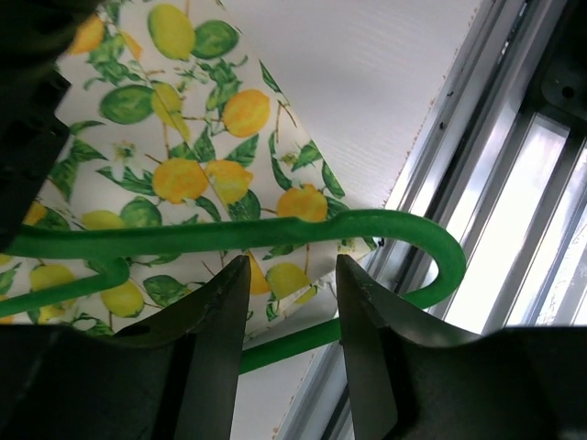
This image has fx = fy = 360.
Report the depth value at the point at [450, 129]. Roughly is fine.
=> approximately 20 cm
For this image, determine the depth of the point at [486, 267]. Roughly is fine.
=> approximately 19 cm
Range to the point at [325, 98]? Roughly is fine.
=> approximately 19 cm
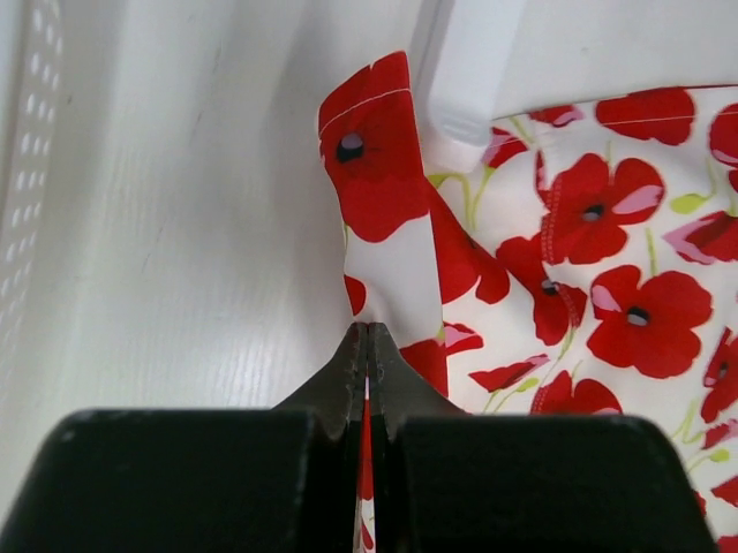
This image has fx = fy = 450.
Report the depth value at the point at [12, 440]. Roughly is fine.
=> approximately 18 cm
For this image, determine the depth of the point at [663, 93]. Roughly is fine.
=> approximately 21 cm
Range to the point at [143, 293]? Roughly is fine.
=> approximately 18 cm
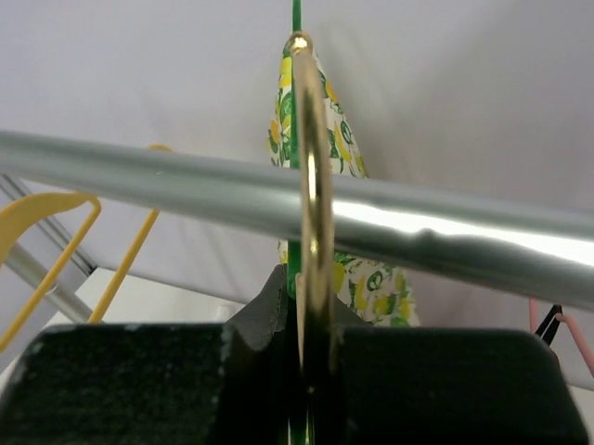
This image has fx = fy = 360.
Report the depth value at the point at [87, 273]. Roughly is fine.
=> approximately 90 cm
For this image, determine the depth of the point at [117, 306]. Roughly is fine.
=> approximately 78 cm
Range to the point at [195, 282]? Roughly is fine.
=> approximately 76 cm
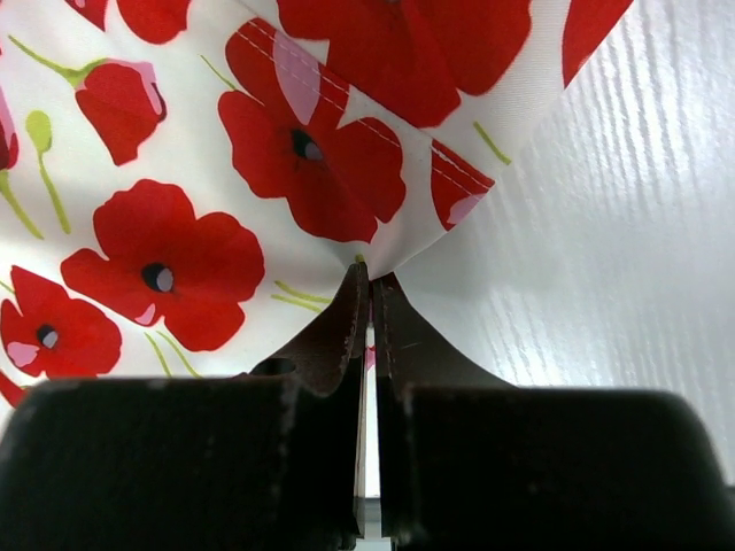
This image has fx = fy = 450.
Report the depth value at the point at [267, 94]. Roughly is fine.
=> approximately 14 cm
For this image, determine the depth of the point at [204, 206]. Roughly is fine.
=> approximately 16 cm
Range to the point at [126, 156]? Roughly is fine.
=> approximately 16 cm
